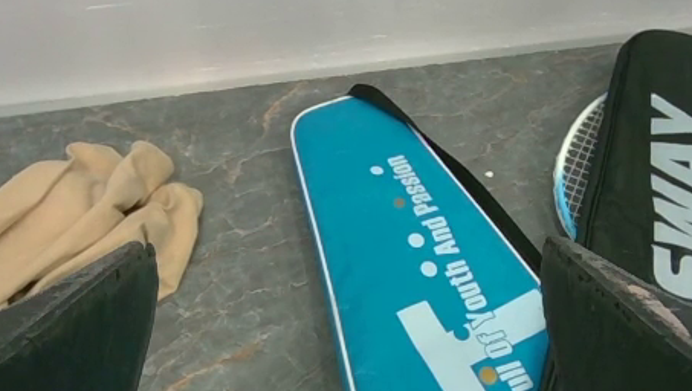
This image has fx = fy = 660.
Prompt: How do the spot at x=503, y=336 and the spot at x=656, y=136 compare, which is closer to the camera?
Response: spot at x=503, y=336

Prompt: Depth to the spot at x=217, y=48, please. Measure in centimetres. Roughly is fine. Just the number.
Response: 63

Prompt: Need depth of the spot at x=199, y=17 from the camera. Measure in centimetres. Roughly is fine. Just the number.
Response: 60

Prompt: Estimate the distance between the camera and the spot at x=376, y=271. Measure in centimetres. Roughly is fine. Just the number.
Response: 48

